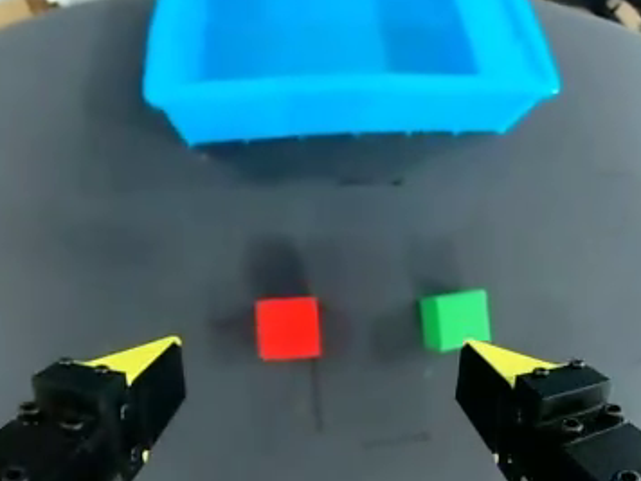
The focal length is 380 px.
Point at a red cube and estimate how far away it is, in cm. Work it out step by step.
Location: (287, 325)
Opposite edges: (255, 331), (318, 327)
Apparent size = sqrt((318 - 255)^2 + (331 - 327)^2) = 63 px
Physical size: about 3.2 cm
Depth = focal length * physical size / apparent size = 380 * 3.2 / 63 = 19.3 cm
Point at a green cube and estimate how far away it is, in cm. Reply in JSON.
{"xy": [452, 317], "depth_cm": 19.0}
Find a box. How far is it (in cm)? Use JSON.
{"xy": [348, 27], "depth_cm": 26.2}
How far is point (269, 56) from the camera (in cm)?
25.3
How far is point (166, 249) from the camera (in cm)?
21.6
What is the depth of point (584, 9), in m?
1.176
